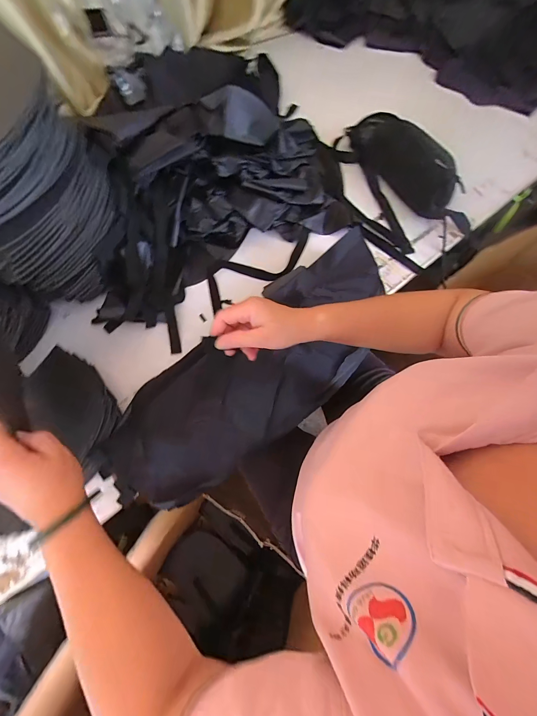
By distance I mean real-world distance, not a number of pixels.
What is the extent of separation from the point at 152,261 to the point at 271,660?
1.955 feet

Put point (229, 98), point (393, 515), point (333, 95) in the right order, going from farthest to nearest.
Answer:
1. point (333, 95)
2. point (229, 98)
3. point (393, 515)

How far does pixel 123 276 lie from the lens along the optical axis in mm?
552

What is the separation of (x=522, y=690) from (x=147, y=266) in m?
0.65

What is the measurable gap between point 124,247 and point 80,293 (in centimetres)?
11.8

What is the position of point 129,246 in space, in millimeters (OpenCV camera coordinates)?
(-261, -209, 542)

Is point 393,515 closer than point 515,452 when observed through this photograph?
No

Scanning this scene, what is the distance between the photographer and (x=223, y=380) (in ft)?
1.61

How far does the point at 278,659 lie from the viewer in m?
0.22

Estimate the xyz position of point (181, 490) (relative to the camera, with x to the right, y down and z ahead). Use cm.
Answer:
(-14.1, 21.6, 47.1)

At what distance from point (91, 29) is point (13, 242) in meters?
0.56

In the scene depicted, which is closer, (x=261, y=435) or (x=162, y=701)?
(x=162, y=701)

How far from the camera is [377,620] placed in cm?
17.0

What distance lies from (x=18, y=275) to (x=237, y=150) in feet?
1.49

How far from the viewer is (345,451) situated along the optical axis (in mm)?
313

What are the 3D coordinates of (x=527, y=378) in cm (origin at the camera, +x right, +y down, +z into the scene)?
(19.0, 1.5, 21.2)

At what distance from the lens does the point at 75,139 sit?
420 millimetres

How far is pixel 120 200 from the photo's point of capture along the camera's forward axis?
0.51 metres

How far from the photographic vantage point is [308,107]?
41.38 inches

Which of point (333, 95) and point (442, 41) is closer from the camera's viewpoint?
point (442, 41)

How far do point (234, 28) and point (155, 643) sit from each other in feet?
4.27

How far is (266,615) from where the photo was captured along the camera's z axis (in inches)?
36.14

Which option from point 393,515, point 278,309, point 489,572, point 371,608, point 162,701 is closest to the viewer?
point 489,572
